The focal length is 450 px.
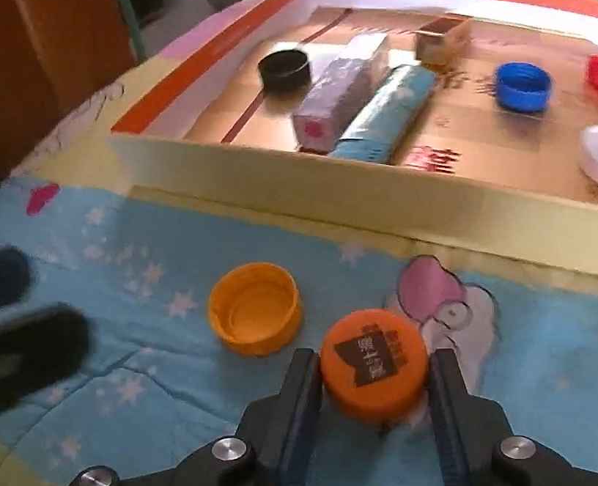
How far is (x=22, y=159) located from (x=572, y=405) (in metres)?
0.336

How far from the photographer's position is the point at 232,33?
0.262 metres

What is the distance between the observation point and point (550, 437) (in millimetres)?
105

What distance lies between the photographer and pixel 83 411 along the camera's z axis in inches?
5.56

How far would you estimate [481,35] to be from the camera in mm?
260

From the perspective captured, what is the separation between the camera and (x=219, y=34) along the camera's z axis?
252 millimetres

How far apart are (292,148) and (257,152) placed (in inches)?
2.07

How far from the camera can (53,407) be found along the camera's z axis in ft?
0.473

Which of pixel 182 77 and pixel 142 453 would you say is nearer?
pixel 142 453

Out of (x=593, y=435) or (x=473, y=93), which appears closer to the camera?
(x=593, y=435)

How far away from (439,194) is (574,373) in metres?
0.072

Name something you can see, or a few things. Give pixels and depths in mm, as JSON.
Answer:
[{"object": "black label", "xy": [374, 360], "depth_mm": 116}, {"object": "shallow cardboard box", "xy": [460, 224], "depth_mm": 146}, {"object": "blue cap", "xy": [524, 86], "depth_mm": 202}, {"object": "black cap", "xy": [284, 68], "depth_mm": 243}]

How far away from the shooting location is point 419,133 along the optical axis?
0.658 feet

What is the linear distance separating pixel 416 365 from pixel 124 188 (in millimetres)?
169

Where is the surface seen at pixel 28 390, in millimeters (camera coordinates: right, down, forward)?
(-64, 33, 88)

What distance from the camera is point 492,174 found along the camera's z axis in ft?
0.579

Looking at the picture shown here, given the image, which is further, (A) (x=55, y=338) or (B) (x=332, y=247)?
(B) (x=332, y=247)

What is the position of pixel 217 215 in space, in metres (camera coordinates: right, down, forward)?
(-0.035, -0.011, 0.191)
